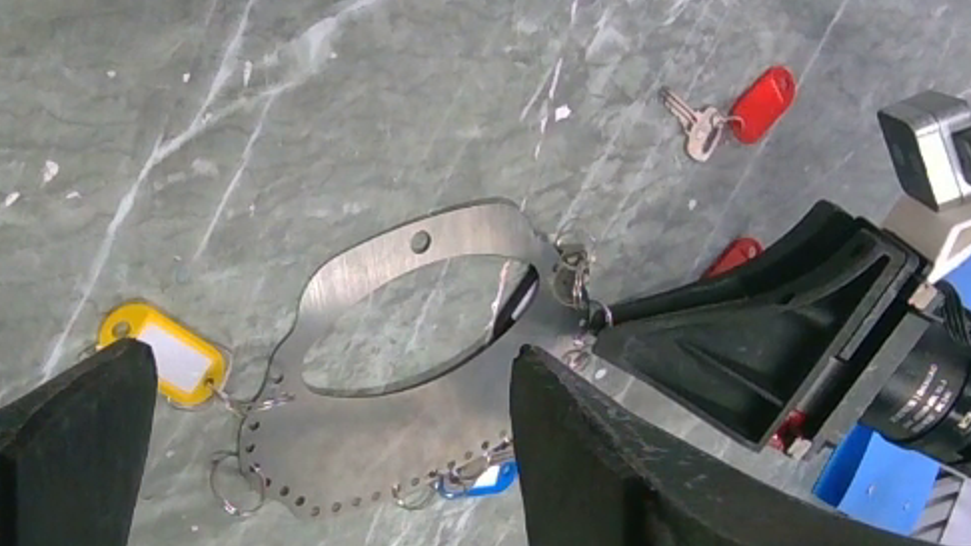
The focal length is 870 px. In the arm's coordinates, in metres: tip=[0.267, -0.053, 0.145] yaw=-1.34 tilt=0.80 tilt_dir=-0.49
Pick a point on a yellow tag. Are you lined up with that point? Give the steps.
Yellow tag: at (186, 359)
Spot straight below the gripper: (88, 190)
Offset right in the image ≈ 0.028 m
Offset up in the image ≈ -0.062 m
Image right, in the arm's axes = (cos(yaw), sin(yaw)) = (cos(-1.34), sin(-1.34)) = (0.229, -0.973)
Image up, in the arm's axes = (-sin(yaw), cos(yaw)) = (0.973, 0.229)
Move = offset right × image right + offset up × image up = 0.028 × (0.229, -0.973) + (-0.062) × (0.973, 0.229) = (-0.054, -0.041) m
Target = tip + move = (0.267, -0.053) + (-0.054, -0.041) = (0.213, -0.094) m
Length of the move = √((-0.054)² + (-0.041)²) = 0.068 m
Lined up (within 0.02 m)? 0.068 ≥ 0.02, so no
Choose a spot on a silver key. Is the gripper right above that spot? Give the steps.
Silver key: at (704, 121)
Spot straight below the gripper: (88, 190)
Offset right in the image ≈ 0.291 m
Offset up in the image ≈ -0.004 m
Image right, in the arm's axes = (cos(yaw), sin(yaw)) = (cos(-1.34), sin(-1.34)) = (0.229, -0.973)
Image up, in the arm's axes = (-sin(yaw), cos(yaw)) = (0.973, 0.229)
Move = offset right × image right + offset up × image up = 0.291 × (0.229, -0.973) + (-0.004) × (0.973, 0.229) = (0.063, -0.284) m
Target = tip + move = (0.267, -0.053) + (0.063, -0.284) = (0.330, -0.337) m
Length of the move = √(0.063² + (-0.284)²) = 0.291 m
Lined up (within 0.02 m)? 0.291 ≥ 0.02, so no
